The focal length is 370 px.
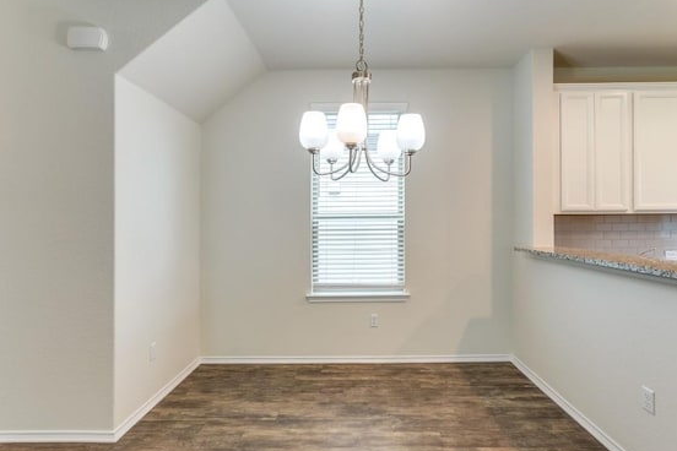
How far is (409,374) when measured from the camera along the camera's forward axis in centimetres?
319

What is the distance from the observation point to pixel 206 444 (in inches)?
89.4

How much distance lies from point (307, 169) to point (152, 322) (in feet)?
5.83

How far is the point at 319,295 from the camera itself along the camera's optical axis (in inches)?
137

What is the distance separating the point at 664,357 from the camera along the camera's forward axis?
175 cm

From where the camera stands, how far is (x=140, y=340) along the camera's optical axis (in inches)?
102

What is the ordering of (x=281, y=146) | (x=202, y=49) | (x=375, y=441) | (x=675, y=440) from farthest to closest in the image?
(x=281, y=146) → (x=202, y=49) → (x=375, y=441) → (x=675, y=440)

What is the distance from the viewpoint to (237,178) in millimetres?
3504

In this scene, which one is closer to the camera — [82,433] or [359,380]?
[82,433]

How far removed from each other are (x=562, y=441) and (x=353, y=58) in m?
3.14

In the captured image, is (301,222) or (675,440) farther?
(301,222)

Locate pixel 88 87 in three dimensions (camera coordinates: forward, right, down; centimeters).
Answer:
(232, -153, -85)

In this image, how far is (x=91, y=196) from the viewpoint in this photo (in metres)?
2.32

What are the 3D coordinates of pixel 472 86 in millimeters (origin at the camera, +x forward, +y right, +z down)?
(3402, 1266, -1308)

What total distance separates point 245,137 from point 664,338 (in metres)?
3.30

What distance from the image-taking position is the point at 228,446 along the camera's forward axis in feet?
7.35

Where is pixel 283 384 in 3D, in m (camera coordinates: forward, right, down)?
(3.06, -0.44, 1.29)

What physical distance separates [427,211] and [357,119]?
1953 mm

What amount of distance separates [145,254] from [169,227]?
1.27 feet

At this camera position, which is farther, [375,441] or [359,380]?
[359,380]

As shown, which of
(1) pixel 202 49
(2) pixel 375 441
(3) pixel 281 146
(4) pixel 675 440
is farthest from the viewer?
(3) pixel 281 146

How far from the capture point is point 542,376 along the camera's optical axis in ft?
9.37

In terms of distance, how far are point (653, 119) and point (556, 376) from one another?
88.7 inches
